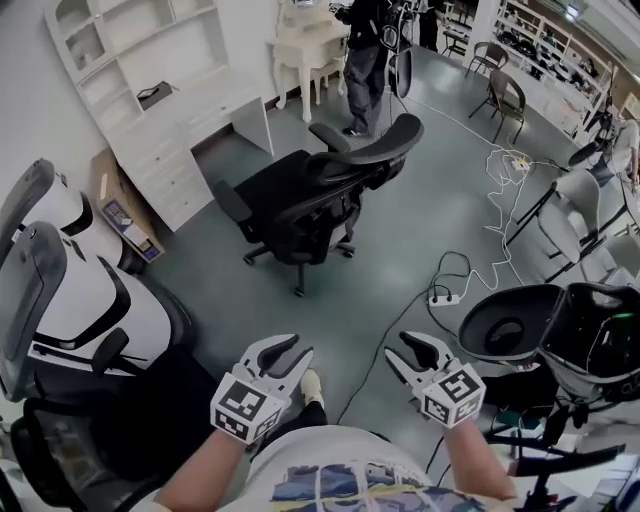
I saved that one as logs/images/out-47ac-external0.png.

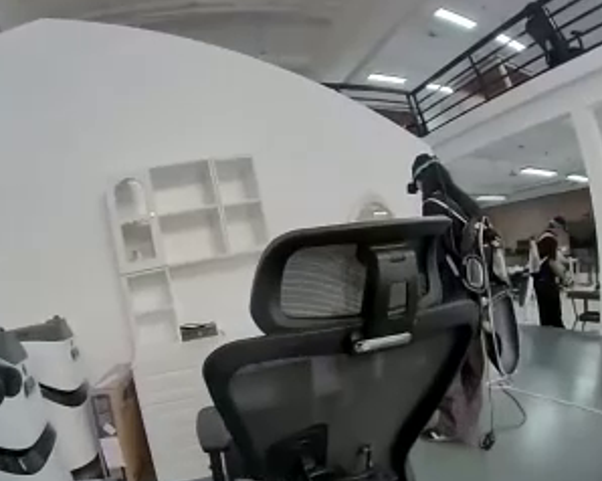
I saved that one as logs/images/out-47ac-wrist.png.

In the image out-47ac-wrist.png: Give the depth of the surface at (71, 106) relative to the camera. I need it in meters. 1.85
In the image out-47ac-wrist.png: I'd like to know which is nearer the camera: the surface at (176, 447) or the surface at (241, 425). surface at (241, 425)
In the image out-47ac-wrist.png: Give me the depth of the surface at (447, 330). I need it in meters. 0.52
